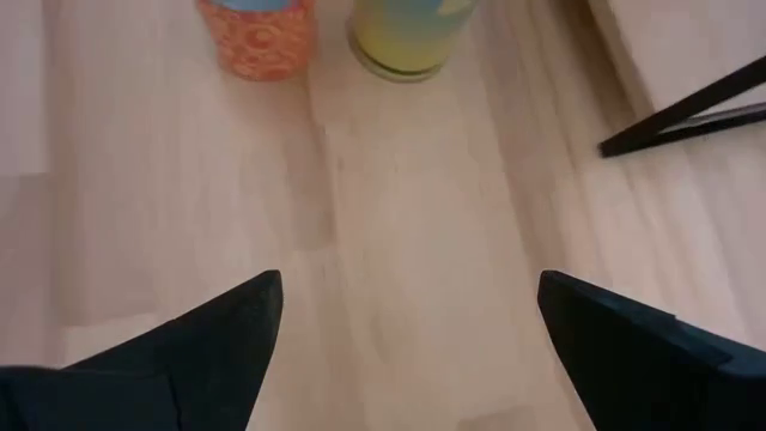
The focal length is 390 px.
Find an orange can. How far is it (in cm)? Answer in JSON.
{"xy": [257, 35], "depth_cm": 18.8}
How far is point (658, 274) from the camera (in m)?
0.248
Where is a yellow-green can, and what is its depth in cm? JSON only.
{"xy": [413, 36], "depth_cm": 20.5}
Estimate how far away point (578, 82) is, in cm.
27.1
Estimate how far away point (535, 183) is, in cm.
24.6
